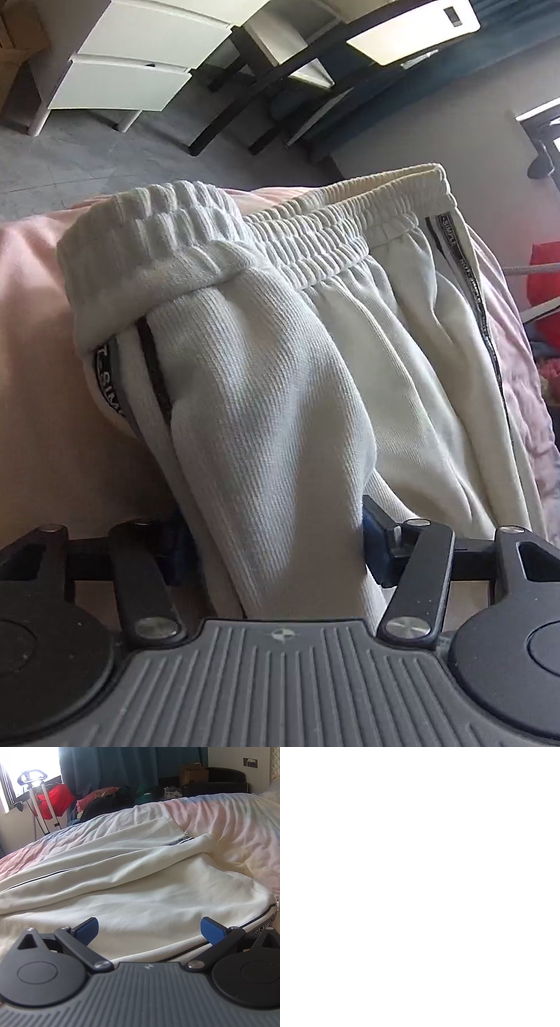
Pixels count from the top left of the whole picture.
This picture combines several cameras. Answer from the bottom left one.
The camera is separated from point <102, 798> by 96 cm.
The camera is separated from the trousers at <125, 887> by 29 cm.
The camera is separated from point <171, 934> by 21 cm.
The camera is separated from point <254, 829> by 38 cm.
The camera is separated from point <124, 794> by 103 cm.
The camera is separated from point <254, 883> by 22 cm.
